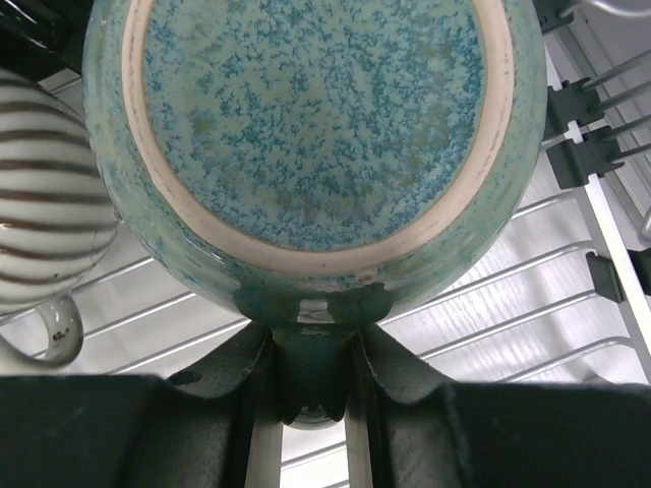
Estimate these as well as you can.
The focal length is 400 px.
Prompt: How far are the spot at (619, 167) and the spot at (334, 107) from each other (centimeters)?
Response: 14.6 cm

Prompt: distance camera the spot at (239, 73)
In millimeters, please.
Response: 77 mm

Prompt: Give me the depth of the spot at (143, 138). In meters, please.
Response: 0.078 m

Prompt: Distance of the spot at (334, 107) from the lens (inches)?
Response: 3.1 in

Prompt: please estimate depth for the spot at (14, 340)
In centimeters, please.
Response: 24.0 cm

